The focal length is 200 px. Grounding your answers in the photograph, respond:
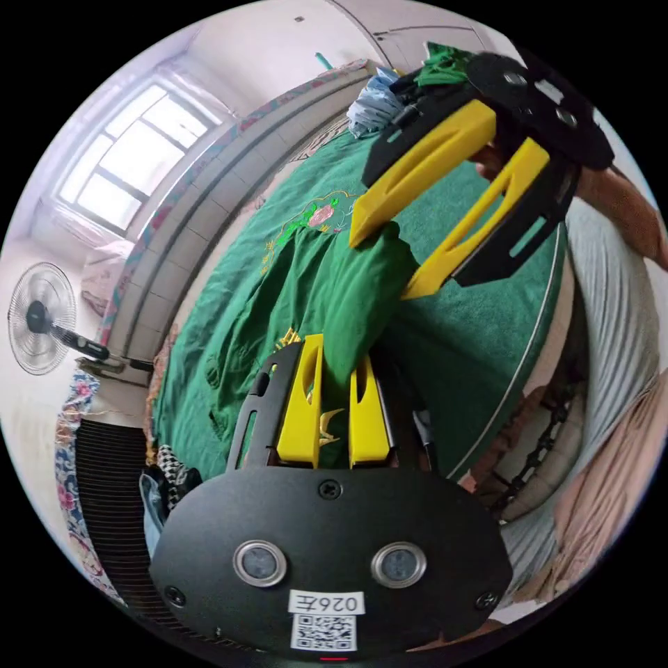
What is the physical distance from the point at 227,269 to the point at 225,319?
197 mm

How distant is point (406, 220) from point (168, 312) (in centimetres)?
180.9

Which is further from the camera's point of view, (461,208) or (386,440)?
(461,208)

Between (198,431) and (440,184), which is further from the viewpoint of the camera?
(198,431)

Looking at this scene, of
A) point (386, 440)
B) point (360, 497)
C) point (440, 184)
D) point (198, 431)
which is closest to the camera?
point (360, 497)

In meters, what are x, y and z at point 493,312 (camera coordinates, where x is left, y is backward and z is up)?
(-0.227, -0.228, 0.040)

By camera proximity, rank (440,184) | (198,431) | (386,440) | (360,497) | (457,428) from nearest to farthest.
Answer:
(360,497) → (386,440) → (457,428) → (440,184) → (198,431)

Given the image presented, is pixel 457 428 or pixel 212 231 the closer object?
pixel 457 428

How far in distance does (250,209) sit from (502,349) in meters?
1.089

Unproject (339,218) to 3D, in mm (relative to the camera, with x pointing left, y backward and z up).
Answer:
(-7, -436, 305)

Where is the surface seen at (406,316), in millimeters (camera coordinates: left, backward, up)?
(-105, -285, 36)

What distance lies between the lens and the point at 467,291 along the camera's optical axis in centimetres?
25.4

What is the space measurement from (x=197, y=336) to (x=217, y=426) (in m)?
0.413

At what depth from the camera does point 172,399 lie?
61.4 cm

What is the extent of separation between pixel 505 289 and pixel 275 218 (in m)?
0.682

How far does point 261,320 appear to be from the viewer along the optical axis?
1.226 feet

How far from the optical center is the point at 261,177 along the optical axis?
126.2cm

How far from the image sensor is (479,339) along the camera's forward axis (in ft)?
0.755

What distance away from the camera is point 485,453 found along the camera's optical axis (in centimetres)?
19.8

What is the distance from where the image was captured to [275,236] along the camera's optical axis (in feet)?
1.786

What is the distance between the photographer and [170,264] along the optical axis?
1107 mm

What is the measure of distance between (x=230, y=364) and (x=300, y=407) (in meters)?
0.349

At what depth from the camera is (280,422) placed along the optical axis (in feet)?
0.234
